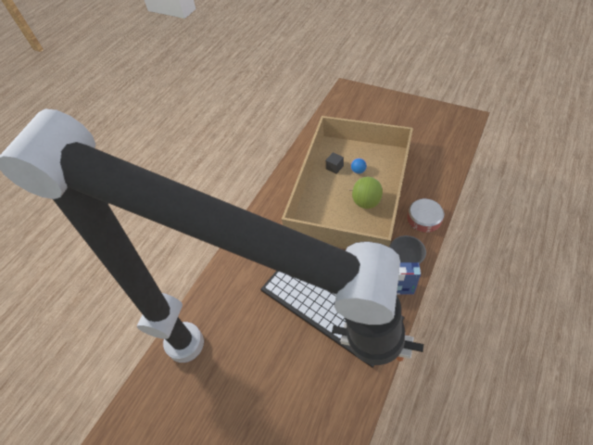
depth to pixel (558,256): 173 cm
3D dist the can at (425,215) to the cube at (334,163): 28 cm
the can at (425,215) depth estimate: 100 cm
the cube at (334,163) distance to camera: 112 cm
